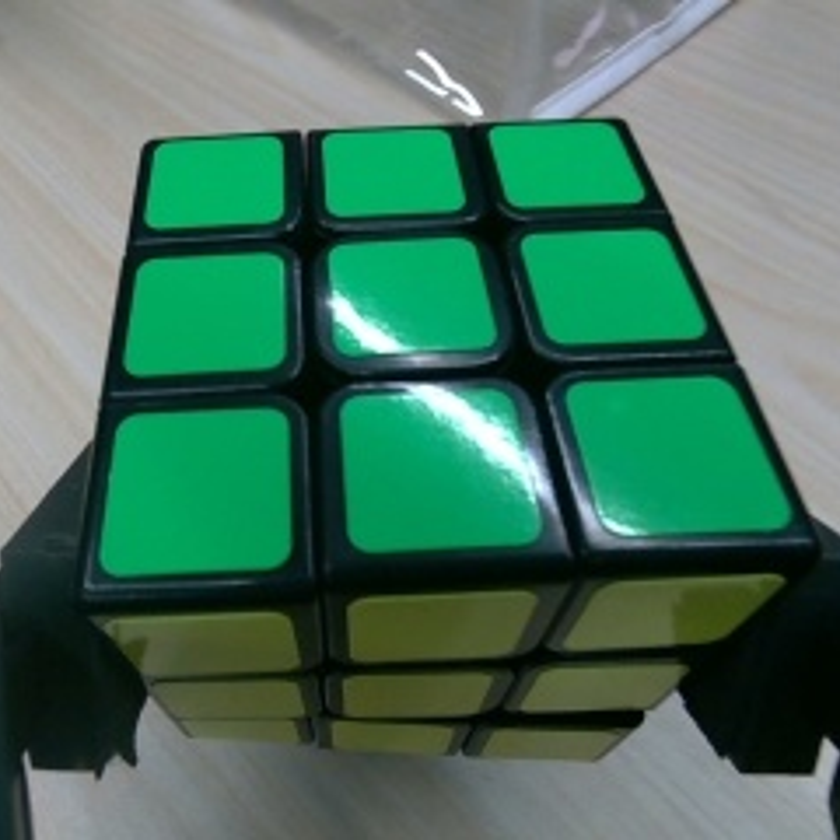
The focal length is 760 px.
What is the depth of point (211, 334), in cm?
6.9
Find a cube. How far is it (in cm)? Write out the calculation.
Location: (442, 516)
Opposite edges: (94, 456), (769, 432)
Span in pixels = sqrt((769 - 94)^2 + (456 - 432)^2) = 675 px
True span ≈ 5.5 cm
Distance from the camera = focal length * true span / span in pixels = 760 * 5.5 / 675 = 6.2 cm
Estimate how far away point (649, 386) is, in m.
0.06
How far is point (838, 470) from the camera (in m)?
0.17
